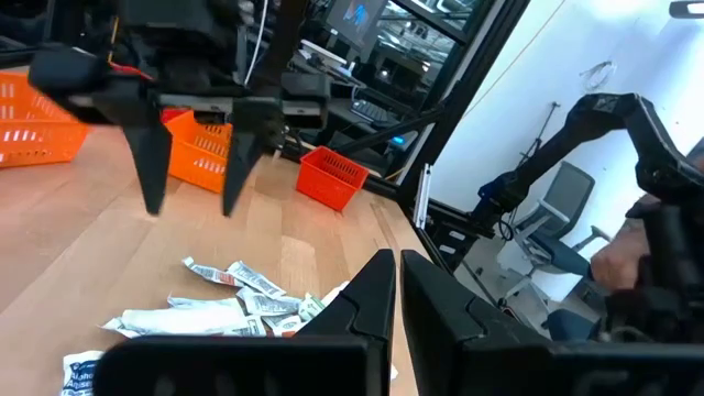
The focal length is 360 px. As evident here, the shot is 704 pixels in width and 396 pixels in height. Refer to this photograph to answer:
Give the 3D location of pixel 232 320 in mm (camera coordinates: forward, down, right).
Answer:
(299, 100, -103)

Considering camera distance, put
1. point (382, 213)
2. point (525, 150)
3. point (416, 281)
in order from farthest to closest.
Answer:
point (525, 150) → point (382, 213) → point (416, 281)

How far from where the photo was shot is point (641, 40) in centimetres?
237.3

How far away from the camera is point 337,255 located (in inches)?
19.43

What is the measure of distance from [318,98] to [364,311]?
0.23 m

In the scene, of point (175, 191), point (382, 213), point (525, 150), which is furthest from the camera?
point (525, 150)

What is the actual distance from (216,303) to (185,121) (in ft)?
1.13

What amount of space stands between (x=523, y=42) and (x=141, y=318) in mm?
2749

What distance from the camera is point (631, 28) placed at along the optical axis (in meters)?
2.35

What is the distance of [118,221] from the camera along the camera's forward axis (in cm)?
35.3

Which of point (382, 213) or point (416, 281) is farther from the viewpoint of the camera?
point (382, 213)

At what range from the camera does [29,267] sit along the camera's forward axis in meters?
0.27

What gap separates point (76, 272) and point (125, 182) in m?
0.17

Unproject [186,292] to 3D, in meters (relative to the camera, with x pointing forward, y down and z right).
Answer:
(0.313, 0.080, -0.149)

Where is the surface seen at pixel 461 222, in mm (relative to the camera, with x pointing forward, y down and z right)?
(987, 58, 294)

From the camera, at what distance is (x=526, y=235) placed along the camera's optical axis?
218.0cm

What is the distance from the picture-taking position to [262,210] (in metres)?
0.51

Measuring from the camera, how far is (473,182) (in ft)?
9.19

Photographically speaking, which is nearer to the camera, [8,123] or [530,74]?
[8,123]

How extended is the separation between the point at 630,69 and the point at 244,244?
3.03m

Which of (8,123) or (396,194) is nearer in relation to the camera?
(8,123)

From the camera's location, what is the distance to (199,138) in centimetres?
58.5

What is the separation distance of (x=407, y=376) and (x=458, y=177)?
2584 mm
